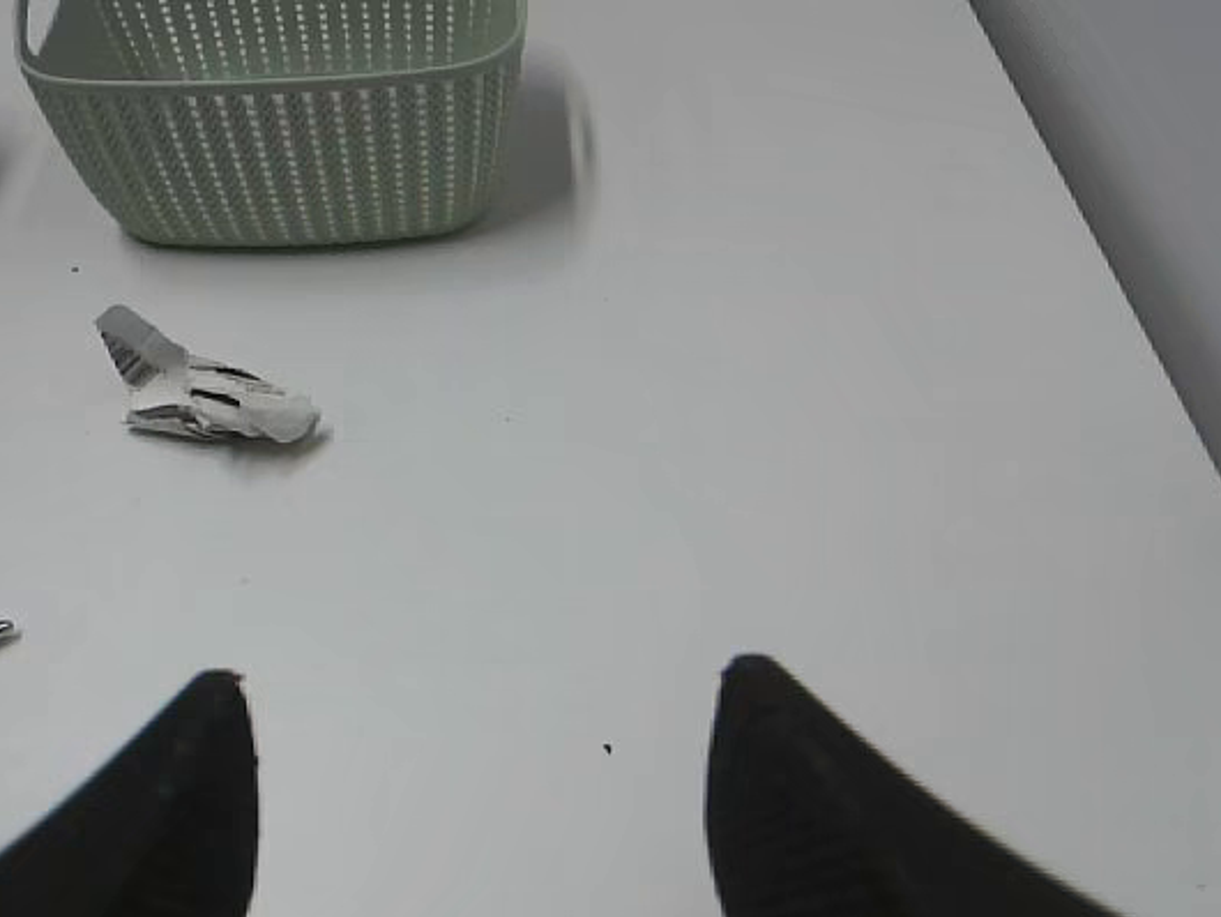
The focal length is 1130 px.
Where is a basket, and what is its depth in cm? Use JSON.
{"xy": [217, 120], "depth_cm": 44.7}
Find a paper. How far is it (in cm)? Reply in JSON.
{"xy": [185, 397], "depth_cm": 44.0}
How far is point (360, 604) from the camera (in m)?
0.398
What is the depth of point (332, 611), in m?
0.397
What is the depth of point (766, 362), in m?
0.460
